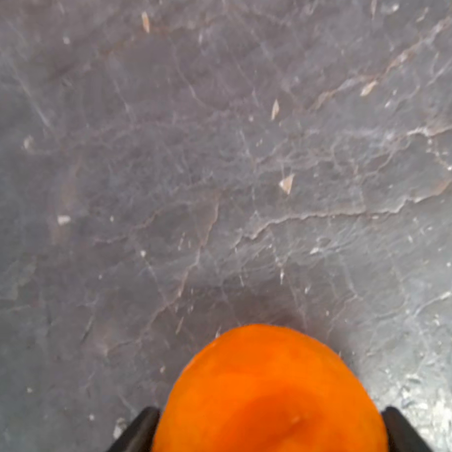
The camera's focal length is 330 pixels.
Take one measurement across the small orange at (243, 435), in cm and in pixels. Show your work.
Physical span ≈ 5.3 cm
Opposite edges: (155, 435), (386, 435)
Apparent span = 386 - 155 = 231 px
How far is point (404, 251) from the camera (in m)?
0.113
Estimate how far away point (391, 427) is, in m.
0.078
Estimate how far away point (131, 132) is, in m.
0.114
